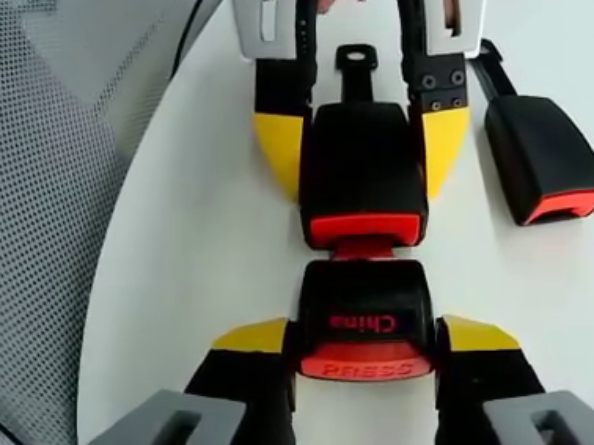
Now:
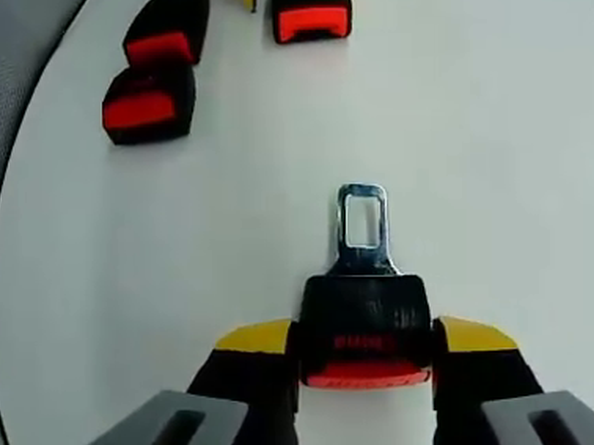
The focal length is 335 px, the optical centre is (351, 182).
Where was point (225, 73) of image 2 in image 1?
[449, 246]
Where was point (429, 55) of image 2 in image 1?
out of view
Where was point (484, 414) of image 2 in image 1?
on the gripper
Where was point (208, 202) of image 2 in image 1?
hidden
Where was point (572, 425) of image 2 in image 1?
on the gripper
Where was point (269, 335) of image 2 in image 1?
on the gripper
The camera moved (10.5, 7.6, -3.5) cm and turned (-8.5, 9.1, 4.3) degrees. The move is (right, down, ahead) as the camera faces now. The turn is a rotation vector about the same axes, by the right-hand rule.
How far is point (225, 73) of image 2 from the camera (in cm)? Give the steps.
Same point in image 1: (449, 246)
Lens distortion: too large to triangulate
Depth ≈ 19.9 cm
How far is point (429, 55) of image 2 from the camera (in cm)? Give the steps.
Same point in image 1: out of view, so can't triangulate
Depth ≈ 22.3 cm
